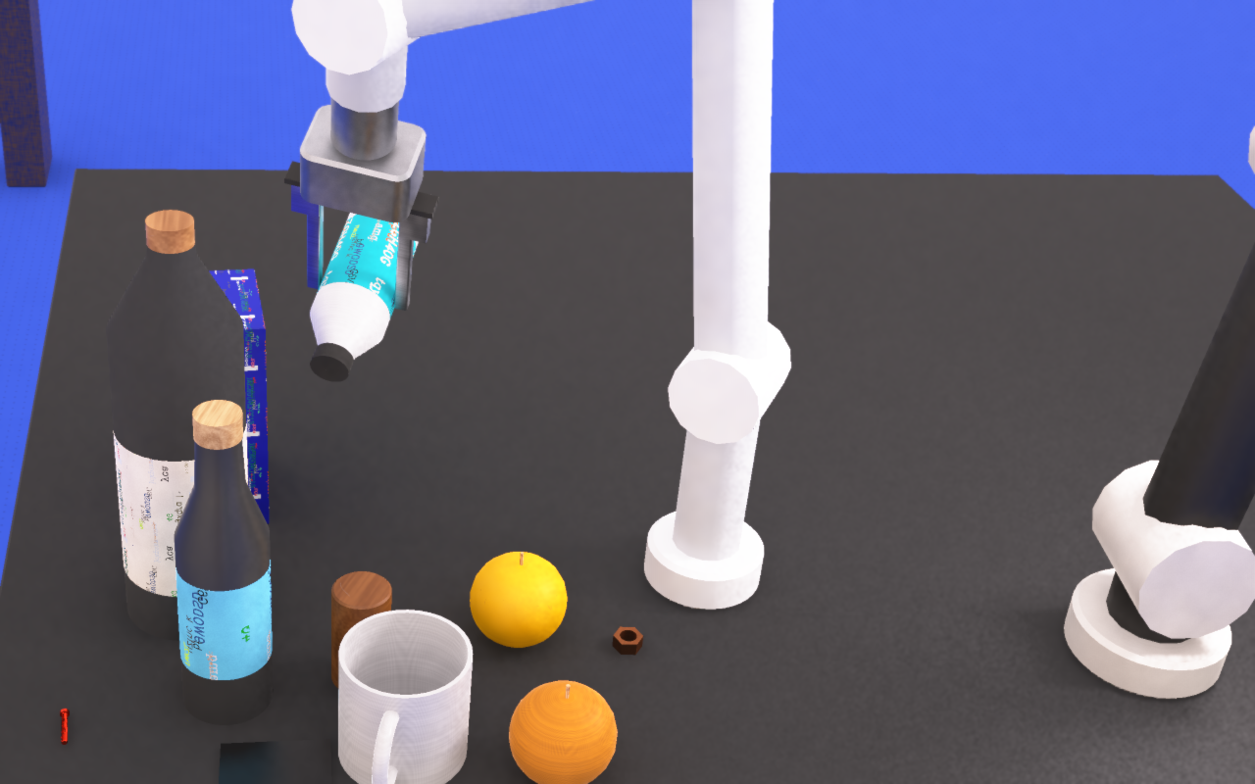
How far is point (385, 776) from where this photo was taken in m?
1.07

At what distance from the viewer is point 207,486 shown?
107.4 cm

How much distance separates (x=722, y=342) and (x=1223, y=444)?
0.35 m

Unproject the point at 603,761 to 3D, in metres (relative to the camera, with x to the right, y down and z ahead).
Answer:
(-0.016, 0.239, 1.118)

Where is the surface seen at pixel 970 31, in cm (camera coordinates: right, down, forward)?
(101.2, -106.4, 510.6)

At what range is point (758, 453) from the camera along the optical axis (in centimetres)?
149.9

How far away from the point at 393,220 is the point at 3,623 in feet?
1.30

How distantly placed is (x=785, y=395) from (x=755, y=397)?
38.4 centimetres

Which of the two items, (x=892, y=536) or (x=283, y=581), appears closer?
(x=283, y=581)

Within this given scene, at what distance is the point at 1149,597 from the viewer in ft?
4.03

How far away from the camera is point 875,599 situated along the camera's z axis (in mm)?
1342

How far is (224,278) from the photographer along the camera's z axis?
4.295 feet

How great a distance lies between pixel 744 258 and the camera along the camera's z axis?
1.18 metres

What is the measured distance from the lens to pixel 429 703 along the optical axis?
3.560 feet

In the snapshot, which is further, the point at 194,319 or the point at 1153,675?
the point at 1153,675

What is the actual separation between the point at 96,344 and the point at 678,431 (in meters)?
0.53

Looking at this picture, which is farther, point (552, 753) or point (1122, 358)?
point (1122, 358)

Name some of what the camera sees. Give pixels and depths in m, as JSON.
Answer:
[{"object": "bottle", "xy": [223, 578], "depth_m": 1.094}, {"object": "mug", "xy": [404, 722], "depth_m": 1.088}]
